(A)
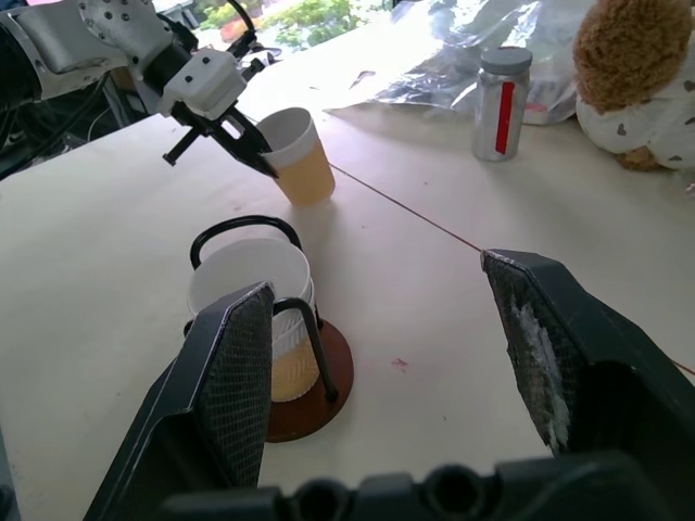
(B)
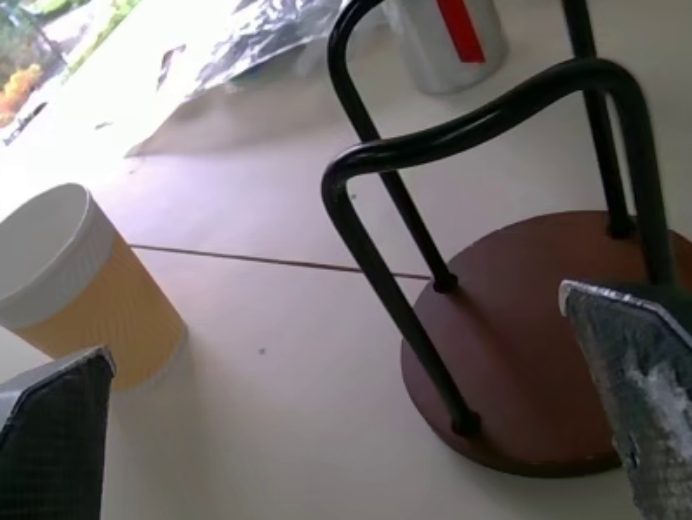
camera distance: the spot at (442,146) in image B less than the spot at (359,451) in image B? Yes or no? Yes.
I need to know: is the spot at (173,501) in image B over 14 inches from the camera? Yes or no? No.
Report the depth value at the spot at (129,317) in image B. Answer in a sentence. I'd say 11.9 inches.
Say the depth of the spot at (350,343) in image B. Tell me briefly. Roughly 10.6 inches.
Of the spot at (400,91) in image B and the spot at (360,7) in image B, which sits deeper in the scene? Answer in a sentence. I think the spot at (400,91) in image B.
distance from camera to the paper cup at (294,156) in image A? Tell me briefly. 15.8 inches from the camera.
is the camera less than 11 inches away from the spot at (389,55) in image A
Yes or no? No.
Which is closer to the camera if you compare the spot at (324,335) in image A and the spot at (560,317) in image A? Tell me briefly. Looks like the spot at (560,317) in image A.
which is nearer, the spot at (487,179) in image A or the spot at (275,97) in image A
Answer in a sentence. The closer one is the spot at (487,179) in image A.
